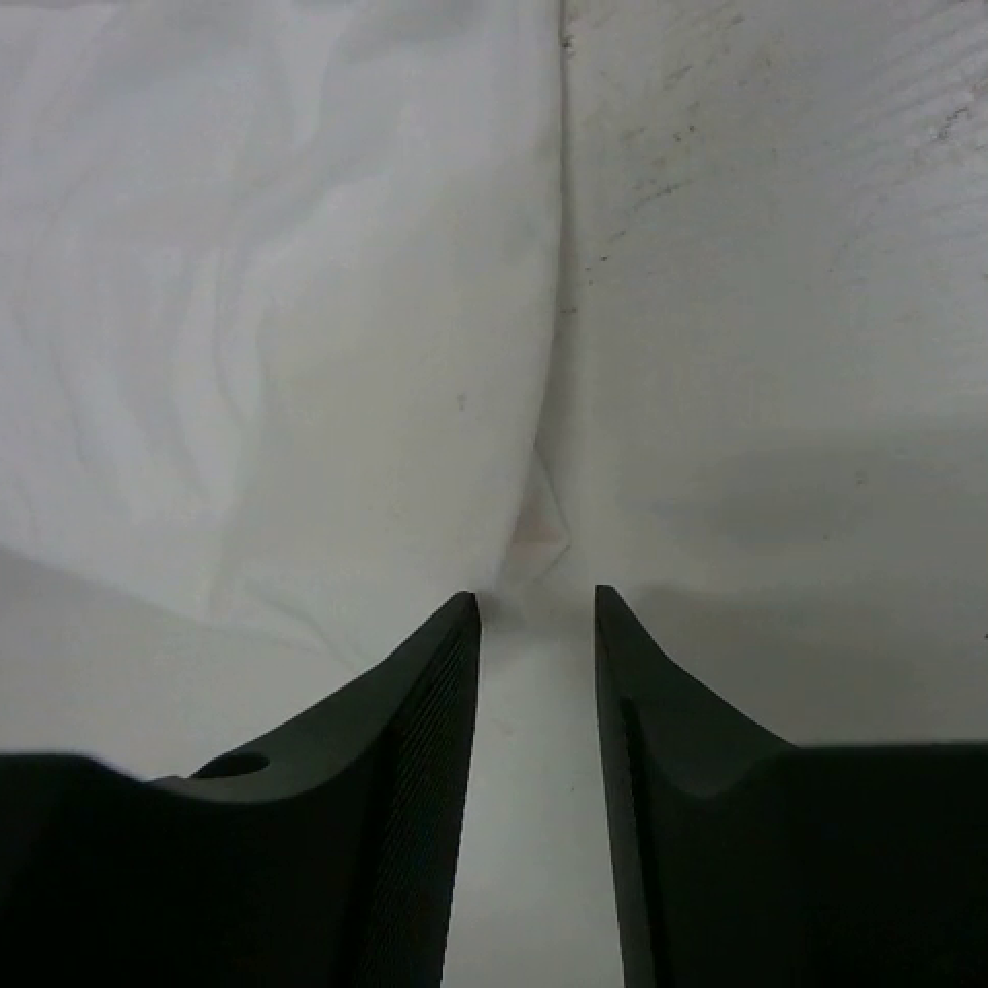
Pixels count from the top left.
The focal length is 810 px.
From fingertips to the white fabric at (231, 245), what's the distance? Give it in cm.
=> 13.4
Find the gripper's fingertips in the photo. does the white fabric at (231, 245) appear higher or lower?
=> higher
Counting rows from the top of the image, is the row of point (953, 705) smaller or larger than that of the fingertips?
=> larger
